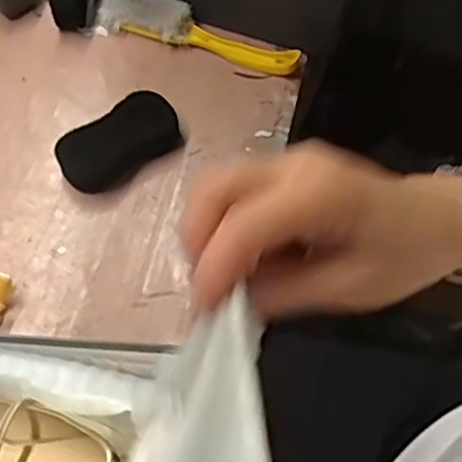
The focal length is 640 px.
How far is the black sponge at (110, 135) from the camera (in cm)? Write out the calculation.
Edges: (63, 175), (173, 109)
Real size ≈ 12.9 cm
Size in the image = √((173 - 63)² + (175 - 109)²) = 128 px
Depth = focal length × real size / size in the image = 640 × 12.9 / 128 = 64.5 cm
